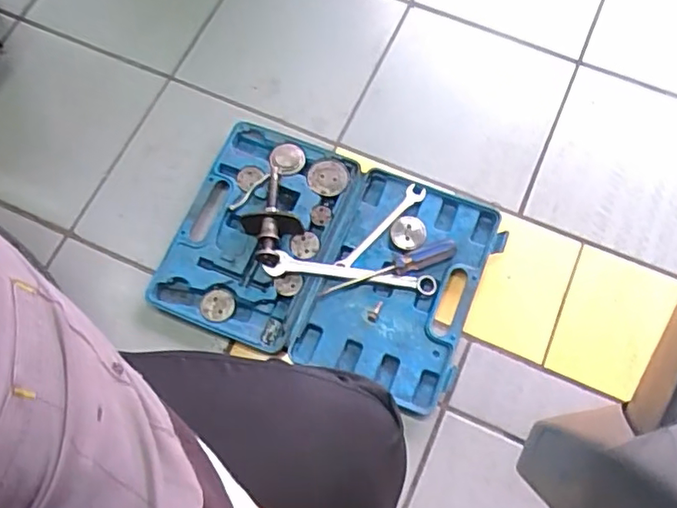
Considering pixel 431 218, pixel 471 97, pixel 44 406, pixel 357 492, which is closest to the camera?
pixel 44 406

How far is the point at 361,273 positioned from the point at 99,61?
0.645 metres

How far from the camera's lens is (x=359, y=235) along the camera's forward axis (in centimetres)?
86.7

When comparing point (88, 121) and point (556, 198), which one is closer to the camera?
point (556, 198)

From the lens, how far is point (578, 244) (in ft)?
2.787

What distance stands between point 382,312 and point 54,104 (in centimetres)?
73.4

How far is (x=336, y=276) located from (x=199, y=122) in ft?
1.173

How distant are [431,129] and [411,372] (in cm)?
45.0

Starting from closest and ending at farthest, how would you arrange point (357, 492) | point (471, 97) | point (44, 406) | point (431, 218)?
point (44, 406) → point (357, 492) → point (431, 218) → point (471, 97)

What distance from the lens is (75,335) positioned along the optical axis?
21.3 centimetres

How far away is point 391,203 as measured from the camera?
874mm

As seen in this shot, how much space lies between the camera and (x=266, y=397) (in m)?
0.347

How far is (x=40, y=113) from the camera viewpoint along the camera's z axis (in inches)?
43.16

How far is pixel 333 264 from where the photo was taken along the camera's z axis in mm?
840

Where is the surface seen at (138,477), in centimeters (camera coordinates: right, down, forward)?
(-7.6, 8.5, 22.5)

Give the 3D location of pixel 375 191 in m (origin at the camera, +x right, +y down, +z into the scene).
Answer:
(0.057, -0.095, 0.889)

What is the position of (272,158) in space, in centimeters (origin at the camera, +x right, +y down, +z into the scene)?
(-10.2, -14.8, 91.2)

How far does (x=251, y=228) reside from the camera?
86.8 cm

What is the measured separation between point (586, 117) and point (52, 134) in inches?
36.66

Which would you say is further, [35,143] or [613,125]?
[35,143]

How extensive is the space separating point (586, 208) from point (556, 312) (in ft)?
0.530

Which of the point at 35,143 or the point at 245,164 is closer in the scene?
the point at 245,164

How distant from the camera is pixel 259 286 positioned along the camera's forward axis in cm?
85.1
